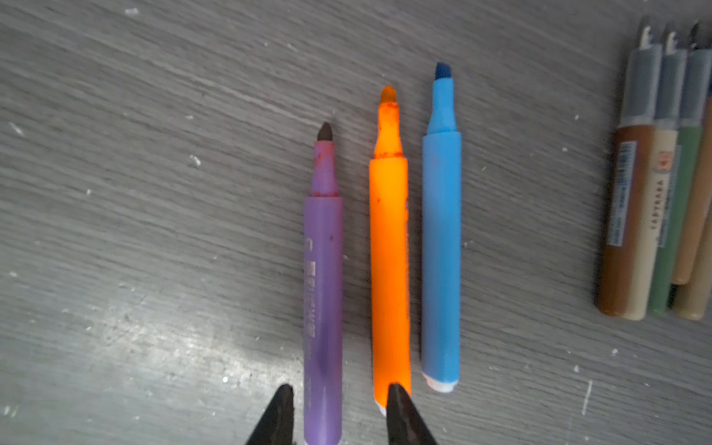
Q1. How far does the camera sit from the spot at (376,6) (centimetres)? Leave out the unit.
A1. 12.3

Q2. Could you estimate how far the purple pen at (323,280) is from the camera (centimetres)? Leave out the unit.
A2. 11.4

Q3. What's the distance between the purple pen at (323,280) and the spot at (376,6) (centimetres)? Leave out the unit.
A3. 10.4

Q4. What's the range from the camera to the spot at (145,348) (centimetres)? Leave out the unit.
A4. 11.7

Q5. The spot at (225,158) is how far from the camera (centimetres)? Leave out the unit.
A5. 11.7

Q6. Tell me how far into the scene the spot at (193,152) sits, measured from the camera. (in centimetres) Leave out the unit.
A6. 11.5

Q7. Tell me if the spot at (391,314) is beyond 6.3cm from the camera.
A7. yes

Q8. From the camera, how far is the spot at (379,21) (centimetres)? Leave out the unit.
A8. 12.3

